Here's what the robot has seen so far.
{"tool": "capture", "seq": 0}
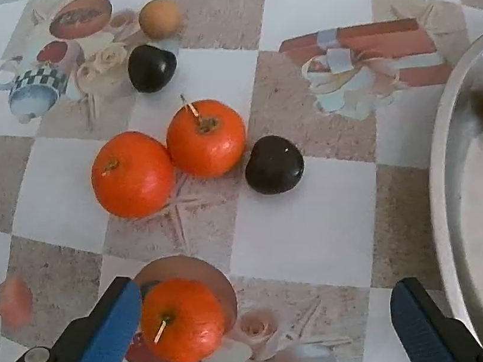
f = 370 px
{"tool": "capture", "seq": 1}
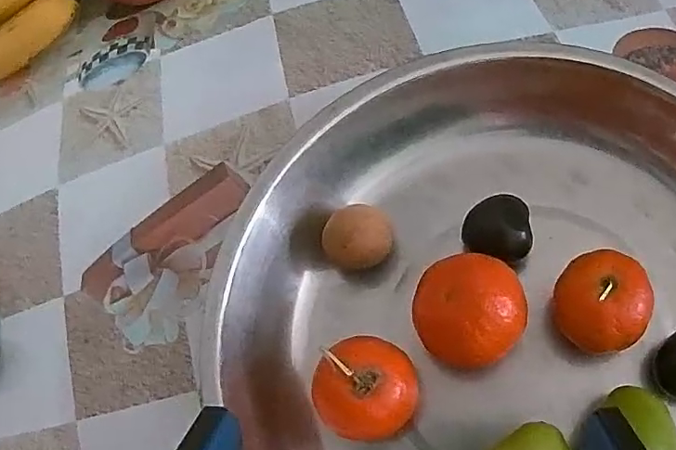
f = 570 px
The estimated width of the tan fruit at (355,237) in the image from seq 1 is 2.8 cm.
